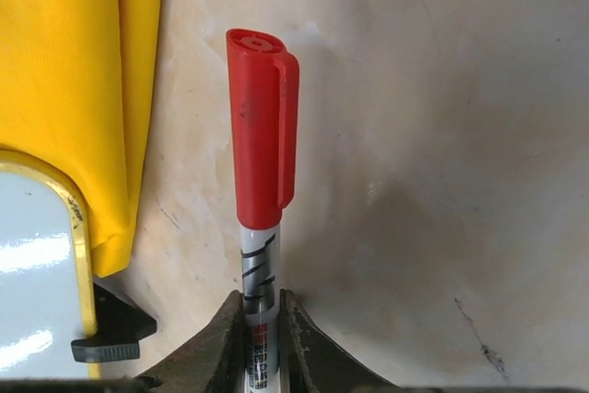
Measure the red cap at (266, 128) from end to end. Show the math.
True size ≈ 4.3 cm
Edges: (261, 32), (272, 227)
Size in the image = √((272 - 261)² + (227 - 32)²) = 195 px
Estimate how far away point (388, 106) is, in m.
0.10
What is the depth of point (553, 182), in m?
0.09
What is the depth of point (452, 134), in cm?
9.4
